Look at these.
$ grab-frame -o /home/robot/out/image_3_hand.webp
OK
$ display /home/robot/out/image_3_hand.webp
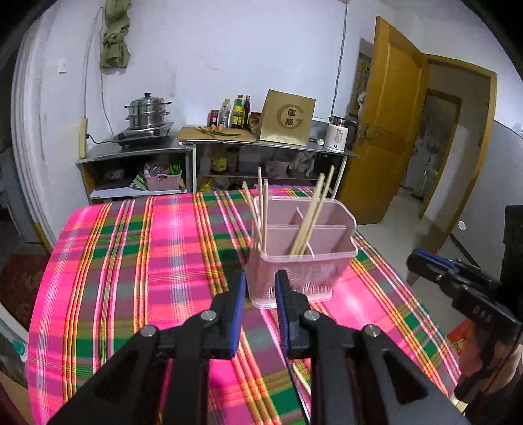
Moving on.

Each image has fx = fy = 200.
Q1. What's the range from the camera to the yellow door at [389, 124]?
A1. about 49.1 inches

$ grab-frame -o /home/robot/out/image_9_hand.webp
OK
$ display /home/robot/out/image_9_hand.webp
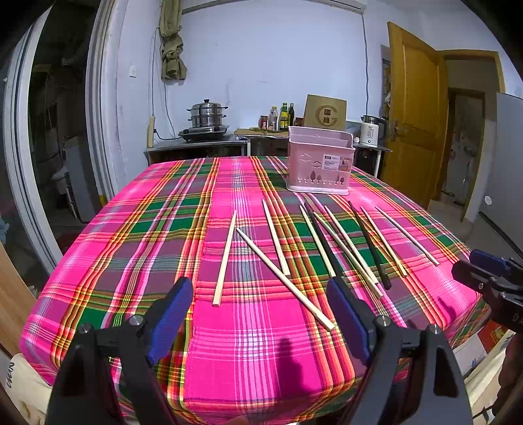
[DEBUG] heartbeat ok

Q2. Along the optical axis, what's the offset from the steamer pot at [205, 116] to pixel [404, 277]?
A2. about -41.5 inches

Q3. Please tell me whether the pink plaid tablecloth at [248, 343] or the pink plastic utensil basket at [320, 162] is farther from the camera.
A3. the pink plastic utensil basket

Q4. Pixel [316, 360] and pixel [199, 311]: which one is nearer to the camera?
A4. pixel [316, 360]

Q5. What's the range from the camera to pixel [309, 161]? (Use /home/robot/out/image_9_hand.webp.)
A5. about 15.8 inches

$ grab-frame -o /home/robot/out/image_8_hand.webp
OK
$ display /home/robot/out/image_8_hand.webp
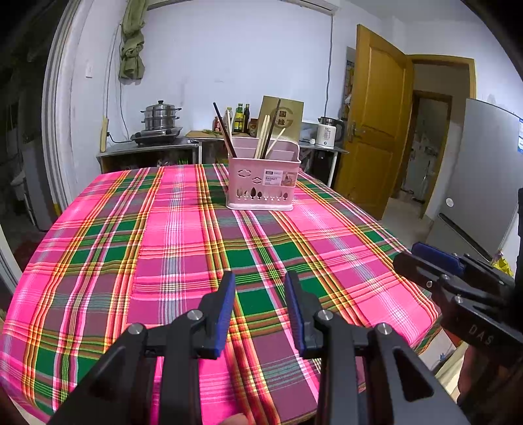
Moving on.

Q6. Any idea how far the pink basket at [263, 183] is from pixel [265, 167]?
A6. about 1.3 inches

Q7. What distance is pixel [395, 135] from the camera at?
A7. about 59.4 inches

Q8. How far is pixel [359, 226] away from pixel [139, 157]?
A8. about 56.0 inches

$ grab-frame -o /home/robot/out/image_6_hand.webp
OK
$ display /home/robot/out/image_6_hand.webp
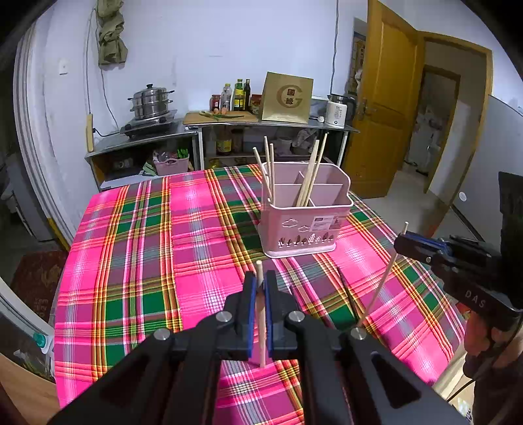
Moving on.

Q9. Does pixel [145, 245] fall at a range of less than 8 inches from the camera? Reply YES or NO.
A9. NO

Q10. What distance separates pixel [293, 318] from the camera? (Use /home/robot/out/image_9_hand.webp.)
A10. about 6.8 inches

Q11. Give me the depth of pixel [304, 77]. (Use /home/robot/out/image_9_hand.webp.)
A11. about 53.7 inches

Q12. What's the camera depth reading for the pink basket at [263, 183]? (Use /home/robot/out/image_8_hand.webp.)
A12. about 15.7 inches

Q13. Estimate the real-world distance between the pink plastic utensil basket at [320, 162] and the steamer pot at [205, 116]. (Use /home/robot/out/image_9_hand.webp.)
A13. about 46.8 inches

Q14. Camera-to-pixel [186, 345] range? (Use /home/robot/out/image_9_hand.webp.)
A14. about 5.6 inches

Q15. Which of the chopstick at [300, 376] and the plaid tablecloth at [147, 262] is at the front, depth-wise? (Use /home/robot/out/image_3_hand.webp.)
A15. the chopstick

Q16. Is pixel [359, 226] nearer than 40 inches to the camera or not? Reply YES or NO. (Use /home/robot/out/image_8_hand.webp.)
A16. YES

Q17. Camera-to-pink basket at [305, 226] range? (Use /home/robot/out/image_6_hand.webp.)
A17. about 12.7 inches

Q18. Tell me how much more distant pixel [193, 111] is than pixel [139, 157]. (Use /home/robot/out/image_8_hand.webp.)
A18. about 8.4 inches

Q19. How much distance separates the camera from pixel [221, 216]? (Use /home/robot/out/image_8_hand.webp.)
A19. about 14.9 inches

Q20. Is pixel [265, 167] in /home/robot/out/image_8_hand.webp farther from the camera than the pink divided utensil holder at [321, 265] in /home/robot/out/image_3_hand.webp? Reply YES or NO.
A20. YES

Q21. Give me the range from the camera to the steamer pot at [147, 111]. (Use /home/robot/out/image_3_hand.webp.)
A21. about 35.2 inches

